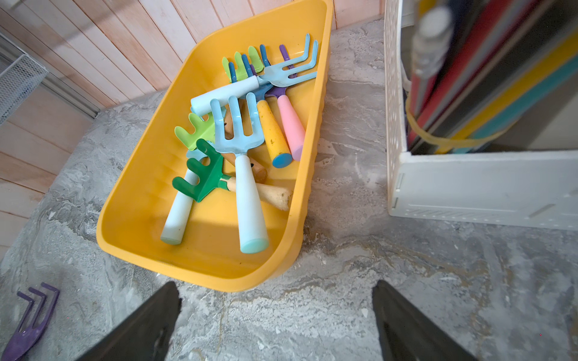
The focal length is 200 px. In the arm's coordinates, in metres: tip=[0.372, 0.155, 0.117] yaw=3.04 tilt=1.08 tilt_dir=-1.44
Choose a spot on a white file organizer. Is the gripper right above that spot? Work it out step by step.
White file organizer: at (468, 187)
Where the gripper would land: (325, 304)
Error right in the image ≈ 0.108 m
Error up in the image ≈ 0.054 m
Image right, in the arm's axes = (cos(yaw), sin(yaw)) = (cos(3.04), sin(3.04)) = (-0.995, 0.101)
Image up, in the arm's axes = (-sin(yaw), cos(yaw)) = (-0.101, -0.995)
Move = error right × image right + error up × image up = 0.108 × (-0.995, 0.101) + 0.054 × (-0.101, -0.995) = (-0.113, -0.043) m
Target = tip + move = (0.372, 0.155) + (-0.113, -0.043) = (0.259, 0.112) m
Distance to move = √((-0.113)² + (-0.043)²) = 0.121 m
Lined up (within 0.02 m)? 0.121 ≥ 0.02, so no
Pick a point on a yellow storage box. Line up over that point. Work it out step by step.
Yellow storage box: at (200, 274)
Where the gripper would land: (325, 304)
Error right in the image ≈ -0.077 m
Error up in the image ≈ 0.015 m
Image right, in the arm's axes = (cos(yaw), sin(yaw)) = (cos(3.04), sin(3.04)) = (-0.995, 0.101)
Image up, in the arm's axes = (-sin(yaw), cos(yaw)) = (-0.101, -0.995)
Move = error right × image right + error up × image up = -0.077 × (-0.995, 0.101) + 0.015 × (-0.101, -0.995) = (0.075, -0.023) m
Target = tip + move = (0.372, 0.155) + (0.075, -0.023) = (0.447, 0.132) m
Distance to move = √(0.075² + (-0.023)²) = 0.078 m
Lined up before moving (within 0.02 m)? 0.078 ≥ 0.02, so no
